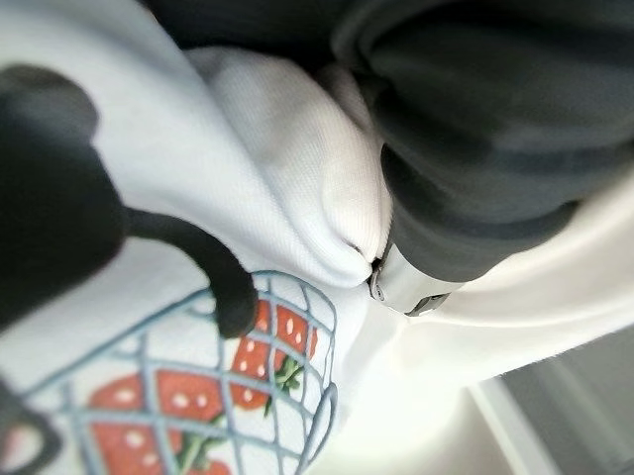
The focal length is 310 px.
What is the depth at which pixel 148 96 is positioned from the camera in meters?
0.065

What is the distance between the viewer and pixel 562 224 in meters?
0.082

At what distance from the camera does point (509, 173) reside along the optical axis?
6.3 centimetres

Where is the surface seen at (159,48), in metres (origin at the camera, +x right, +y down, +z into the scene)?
(-0.035, -0.044, 0.067)

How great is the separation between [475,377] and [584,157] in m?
0.097

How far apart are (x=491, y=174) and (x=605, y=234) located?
6.4 centimetres

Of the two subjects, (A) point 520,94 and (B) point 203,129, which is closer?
(A) point 520,94

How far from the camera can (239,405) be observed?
8.1 centimetres

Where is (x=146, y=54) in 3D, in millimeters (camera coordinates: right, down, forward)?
(-37, -41, 65)

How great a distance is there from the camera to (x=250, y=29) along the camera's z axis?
0.256ft

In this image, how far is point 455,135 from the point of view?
63 mm

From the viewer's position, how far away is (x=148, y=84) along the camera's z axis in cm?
6.5

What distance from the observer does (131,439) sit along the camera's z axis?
0.063 m

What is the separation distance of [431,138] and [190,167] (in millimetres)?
55

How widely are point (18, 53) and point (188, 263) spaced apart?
0.048 m

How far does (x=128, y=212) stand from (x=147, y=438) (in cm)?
4.8

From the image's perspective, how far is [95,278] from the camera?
0.062 meters

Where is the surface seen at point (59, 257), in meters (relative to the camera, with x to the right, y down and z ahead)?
(-0.049, 0.001, 0.057)

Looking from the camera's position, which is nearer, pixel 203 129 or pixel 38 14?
pixel 38 14

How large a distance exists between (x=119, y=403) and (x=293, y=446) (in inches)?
1.87
